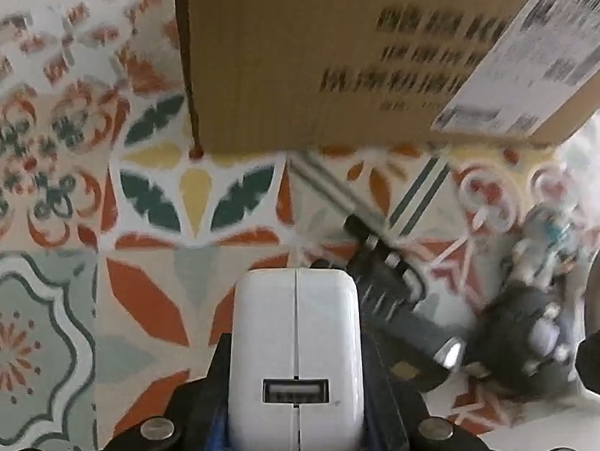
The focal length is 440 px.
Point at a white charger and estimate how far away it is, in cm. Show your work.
Position in the image: (296, 364)
Edge pixels: (230, 364), (361, 367)
Apparent size = √((361 − 230)² + (367 − 364)²) = 131 px
Real size ≈ 2.8 cm
Distance = focal length × real size / apparent size = 440 × 2.8 / 131 = 9.4 cm
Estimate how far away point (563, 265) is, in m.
0.202
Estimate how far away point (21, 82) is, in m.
0.227
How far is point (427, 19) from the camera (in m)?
0.145
